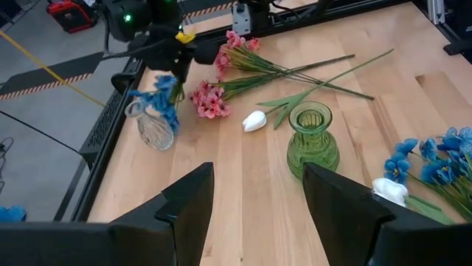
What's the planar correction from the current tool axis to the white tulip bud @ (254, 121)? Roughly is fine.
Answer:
right 2 centimeters / down 7 centimeters
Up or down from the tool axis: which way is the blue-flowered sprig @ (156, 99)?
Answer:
down
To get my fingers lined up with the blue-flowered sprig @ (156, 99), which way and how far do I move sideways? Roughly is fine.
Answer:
left 16 centimeters
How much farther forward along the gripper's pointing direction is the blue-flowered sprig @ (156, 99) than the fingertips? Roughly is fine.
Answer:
34 centimeters
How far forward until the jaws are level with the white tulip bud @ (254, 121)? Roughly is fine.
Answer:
33 centimeters
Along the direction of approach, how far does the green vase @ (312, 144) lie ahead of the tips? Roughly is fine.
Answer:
18 centimeters
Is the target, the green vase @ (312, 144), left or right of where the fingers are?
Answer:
right
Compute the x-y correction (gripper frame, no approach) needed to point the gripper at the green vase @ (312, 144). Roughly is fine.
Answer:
right 8 centimeters / down 6 centimeters
